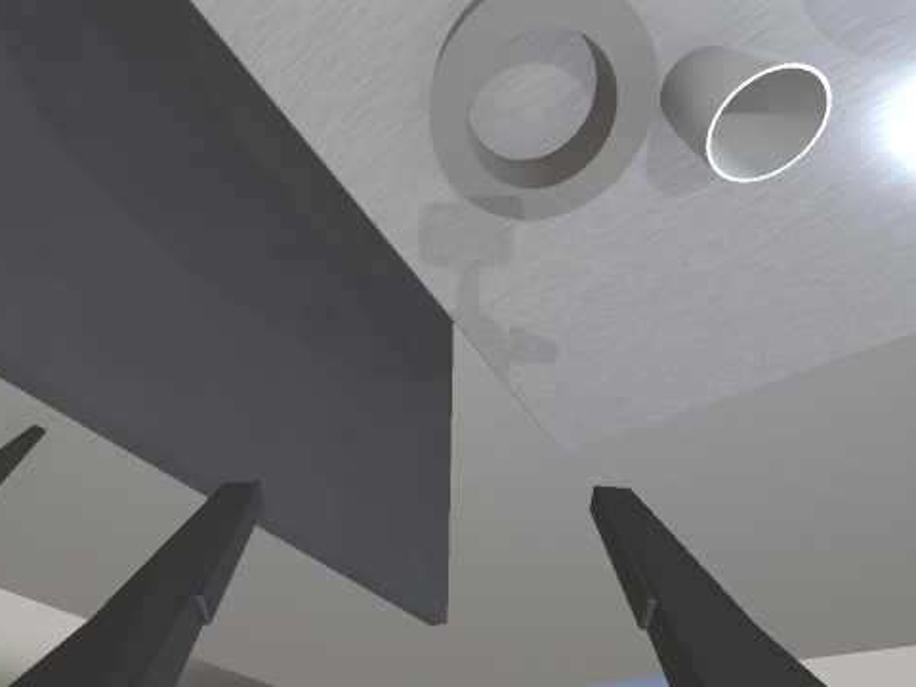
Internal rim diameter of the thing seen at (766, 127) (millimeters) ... 46 millimetres
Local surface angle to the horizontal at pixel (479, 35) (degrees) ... 0°
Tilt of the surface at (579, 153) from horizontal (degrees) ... 90°
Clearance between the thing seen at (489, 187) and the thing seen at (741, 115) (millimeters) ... 15 millimetres
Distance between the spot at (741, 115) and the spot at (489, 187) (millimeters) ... 144 millimetres
